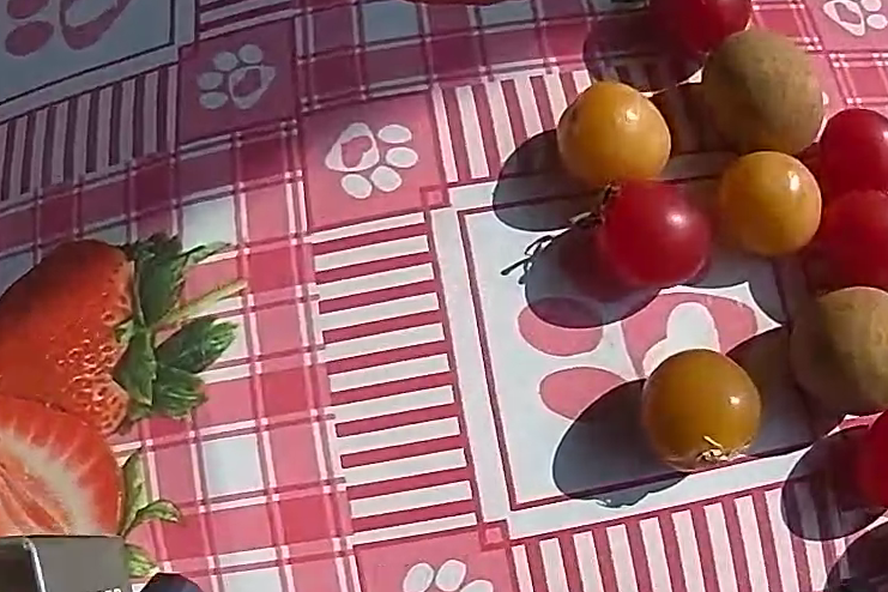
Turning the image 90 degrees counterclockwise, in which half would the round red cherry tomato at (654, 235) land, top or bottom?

top

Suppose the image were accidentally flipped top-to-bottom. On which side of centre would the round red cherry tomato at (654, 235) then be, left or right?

right

